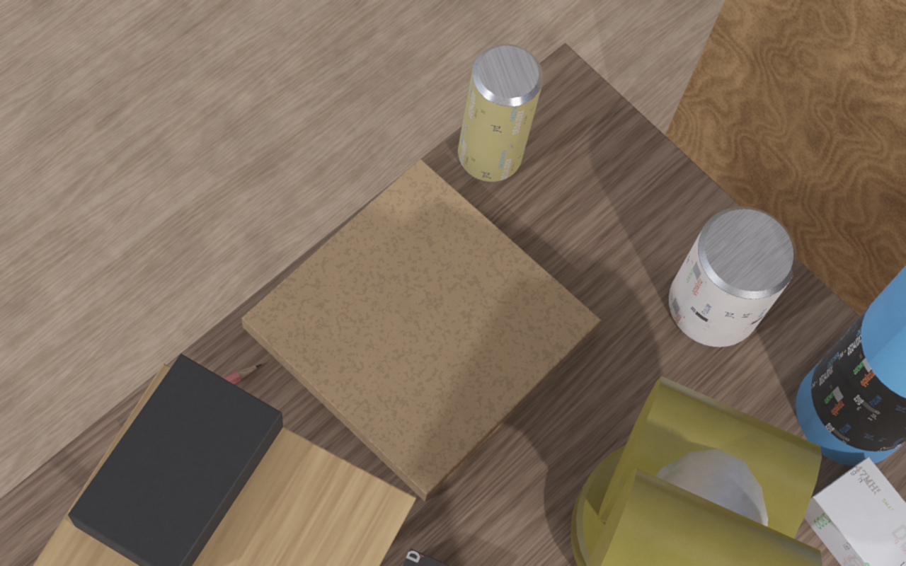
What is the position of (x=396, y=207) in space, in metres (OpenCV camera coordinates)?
(-0.044, -0.060, 1.205)

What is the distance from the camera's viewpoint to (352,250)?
1188mm

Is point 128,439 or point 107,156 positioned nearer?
point 128,439

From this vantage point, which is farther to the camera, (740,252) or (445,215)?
(445,215)

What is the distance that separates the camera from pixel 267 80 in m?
2.13

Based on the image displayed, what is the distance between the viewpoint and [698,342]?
47.22 inches

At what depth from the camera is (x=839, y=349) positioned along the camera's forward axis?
1098 mm

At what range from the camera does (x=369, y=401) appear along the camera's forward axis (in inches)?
44.96

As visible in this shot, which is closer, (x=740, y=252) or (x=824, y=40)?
(x=740, y=252)

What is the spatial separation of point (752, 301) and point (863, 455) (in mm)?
153

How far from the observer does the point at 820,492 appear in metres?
1.12

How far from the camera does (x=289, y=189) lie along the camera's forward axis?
2.07 metres

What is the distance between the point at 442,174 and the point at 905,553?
1.516ft

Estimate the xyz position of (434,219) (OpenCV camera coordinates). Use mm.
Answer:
(-15, -50, 1204)

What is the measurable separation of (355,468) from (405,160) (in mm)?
1231

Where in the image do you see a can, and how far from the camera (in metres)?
[732, 276], 1.108 metres

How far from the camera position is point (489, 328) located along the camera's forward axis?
117.2 cm

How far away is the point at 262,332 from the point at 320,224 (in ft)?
2.96
